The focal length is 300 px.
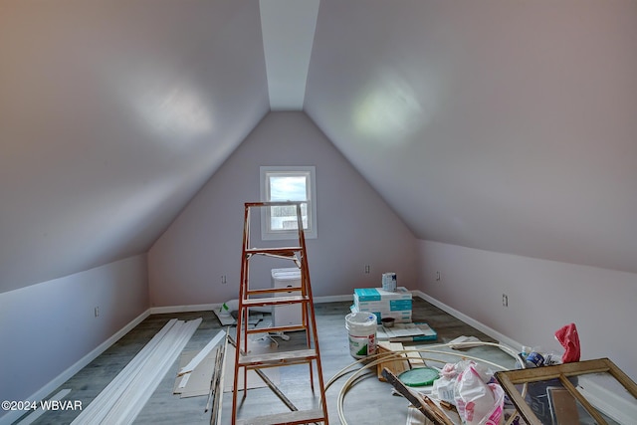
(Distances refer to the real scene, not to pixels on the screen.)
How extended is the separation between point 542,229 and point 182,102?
8.80 ft

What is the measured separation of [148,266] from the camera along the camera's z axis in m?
4.16

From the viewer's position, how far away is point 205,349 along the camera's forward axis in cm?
297

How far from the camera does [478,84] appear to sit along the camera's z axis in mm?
1551

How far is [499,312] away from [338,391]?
1849 millimetres

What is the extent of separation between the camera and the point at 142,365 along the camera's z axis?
2.70 m

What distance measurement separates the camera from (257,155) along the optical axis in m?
4.40

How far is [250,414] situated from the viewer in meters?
2.03

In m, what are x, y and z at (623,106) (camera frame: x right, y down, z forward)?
(1.11, -0.39, 1.10)

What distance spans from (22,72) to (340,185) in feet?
12.5

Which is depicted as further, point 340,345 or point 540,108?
point 340,345

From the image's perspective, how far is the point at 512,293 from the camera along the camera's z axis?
9.37 feet

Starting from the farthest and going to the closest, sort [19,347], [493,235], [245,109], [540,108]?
[245,109], [493,235], [19,347], [540,108]

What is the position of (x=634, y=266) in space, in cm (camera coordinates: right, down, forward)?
(188, 32, 180)

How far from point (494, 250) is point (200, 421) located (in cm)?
293

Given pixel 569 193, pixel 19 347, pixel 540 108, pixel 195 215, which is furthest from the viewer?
pixel 195 215

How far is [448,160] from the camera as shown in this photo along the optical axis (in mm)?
2318

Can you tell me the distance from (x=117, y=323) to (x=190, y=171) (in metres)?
1.86

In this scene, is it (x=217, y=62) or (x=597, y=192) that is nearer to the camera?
(x=597, y=192)

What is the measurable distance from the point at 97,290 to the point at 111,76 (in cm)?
248

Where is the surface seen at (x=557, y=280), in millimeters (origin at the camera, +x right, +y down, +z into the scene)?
(1890, 534, 2391)

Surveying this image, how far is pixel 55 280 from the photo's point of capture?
7.97 ft

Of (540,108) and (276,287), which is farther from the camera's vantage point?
(276,287)
